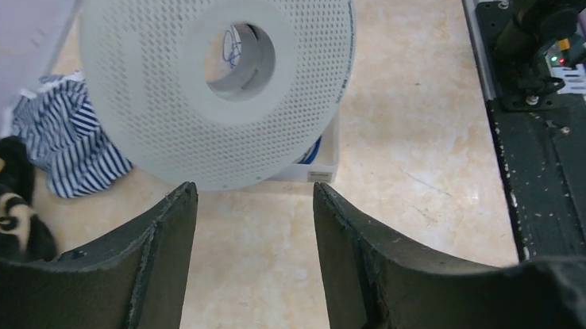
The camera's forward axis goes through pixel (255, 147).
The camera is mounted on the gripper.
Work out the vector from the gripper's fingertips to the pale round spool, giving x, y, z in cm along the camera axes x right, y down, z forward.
(-2.8, -2.9, 9.6)

